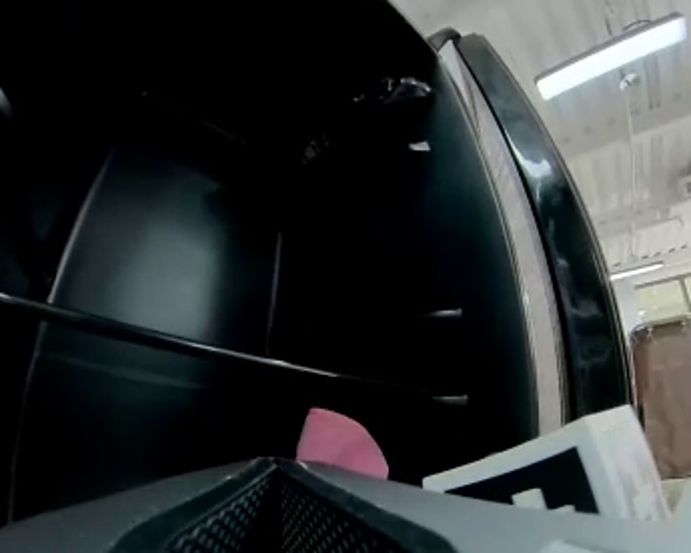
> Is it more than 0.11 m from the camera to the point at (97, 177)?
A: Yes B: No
A
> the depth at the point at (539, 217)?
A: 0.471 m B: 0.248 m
B
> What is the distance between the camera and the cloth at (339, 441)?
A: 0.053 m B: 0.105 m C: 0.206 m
C
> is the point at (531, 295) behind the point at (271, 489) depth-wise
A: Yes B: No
A
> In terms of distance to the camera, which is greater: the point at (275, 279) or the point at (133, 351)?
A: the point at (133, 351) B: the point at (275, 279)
B
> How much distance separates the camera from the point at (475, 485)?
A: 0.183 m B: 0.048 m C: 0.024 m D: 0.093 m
D
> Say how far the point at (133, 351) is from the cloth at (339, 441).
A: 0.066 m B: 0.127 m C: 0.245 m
C
